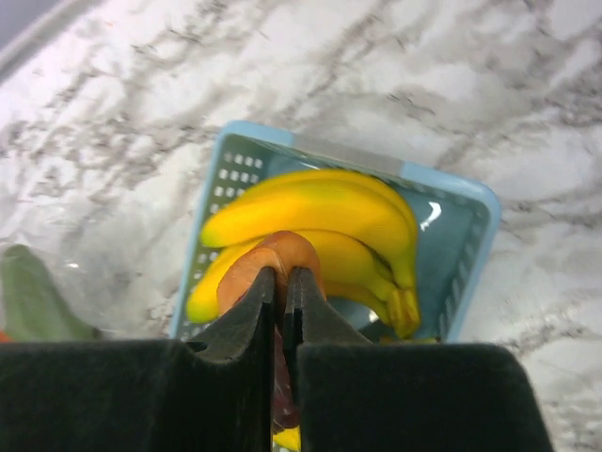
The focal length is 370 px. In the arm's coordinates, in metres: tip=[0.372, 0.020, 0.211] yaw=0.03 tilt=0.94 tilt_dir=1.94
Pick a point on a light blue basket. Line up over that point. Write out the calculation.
Light blue basket: pixel (456, 209)
Going straight down, the gripper lands at: (356, 252)
Gap right in the picture ≈ 0.062 m
Gap up in the picture ≈ 0.031 m
Picture right, in the arm's axes = (cos(yaw), sin(yaw)) = (cos(0.03), sin(0.03)) = (1.000, 0.030)
Picture up, in the arm's axes = (-sin(yaw), cos(yaw)) = (-0.030, 1.000)
Move = gap right × picture right + gap up × picture up = 0.062 × (1.000, 0.030) + 0.031 × (-0.030, 1.000) = (0.061, 0.033) m
New position = tip + move = (0.372, 0.020) + (0.061, 0.033) = (0.433, 0.053) m
Distance to move = √(0.061² + 0.033²) = 0.069 m
Already lined up (within 0.02 m)? 0.069 ≥ 0.02, so no
